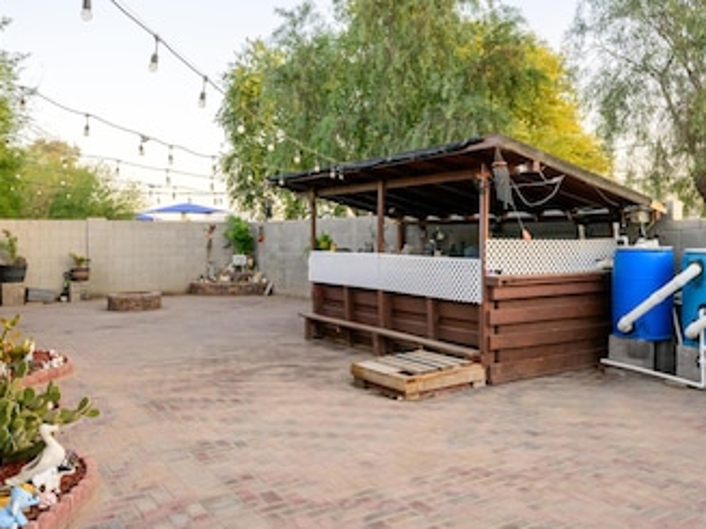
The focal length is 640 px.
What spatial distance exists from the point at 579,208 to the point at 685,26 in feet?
26.2

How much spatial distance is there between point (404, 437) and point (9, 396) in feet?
8.33

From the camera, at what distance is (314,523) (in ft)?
10.6

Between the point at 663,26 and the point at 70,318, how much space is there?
44.5ft

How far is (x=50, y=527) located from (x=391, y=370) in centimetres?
338

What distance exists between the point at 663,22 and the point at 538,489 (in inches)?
526

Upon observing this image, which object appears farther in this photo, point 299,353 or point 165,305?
point 165,305

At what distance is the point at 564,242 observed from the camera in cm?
671

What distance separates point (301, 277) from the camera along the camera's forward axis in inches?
614

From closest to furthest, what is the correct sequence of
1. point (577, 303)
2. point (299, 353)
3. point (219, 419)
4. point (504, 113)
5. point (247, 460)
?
point (247, 460) → point (219, 419) → point (577, 303) → point (299, 353) → point (504, 113)

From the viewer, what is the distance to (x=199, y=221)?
16.9 metres

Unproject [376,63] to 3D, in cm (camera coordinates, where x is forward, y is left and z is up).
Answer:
(1388, -55, 440)

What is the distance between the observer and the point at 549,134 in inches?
933

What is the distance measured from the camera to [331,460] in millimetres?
4145

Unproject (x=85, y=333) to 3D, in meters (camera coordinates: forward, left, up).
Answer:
(9.91, 3.95, -1.02)

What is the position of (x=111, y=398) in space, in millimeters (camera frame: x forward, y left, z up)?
(5891, 2122, -1182)

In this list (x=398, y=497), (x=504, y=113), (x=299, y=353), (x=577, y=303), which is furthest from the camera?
(x=504, y=113)

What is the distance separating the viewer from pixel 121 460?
4.24m

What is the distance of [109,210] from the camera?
24169mm

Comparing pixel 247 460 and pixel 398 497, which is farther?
pixel 247 460

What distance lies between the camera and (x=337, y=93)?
14.3 meters

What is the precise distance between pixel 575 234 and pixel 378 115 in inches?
269

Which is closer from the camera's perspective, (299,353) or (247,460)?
(247,460)
